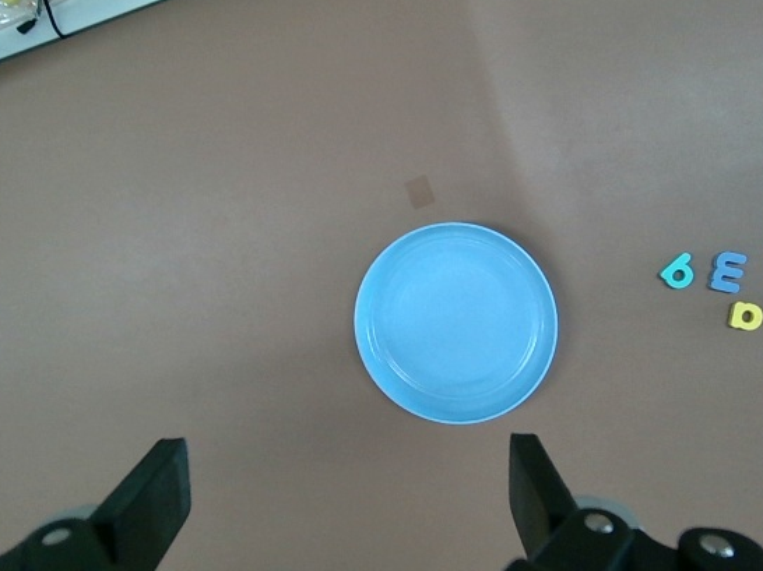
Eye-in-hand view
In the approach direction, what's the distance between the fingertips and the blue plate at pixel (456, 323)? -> about 37.8cm
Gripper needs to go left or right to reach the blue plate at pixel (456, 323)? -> right
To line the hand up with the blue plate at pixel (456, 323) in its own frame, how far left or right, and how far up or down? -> 8.0cm to the right and 5.3cm down
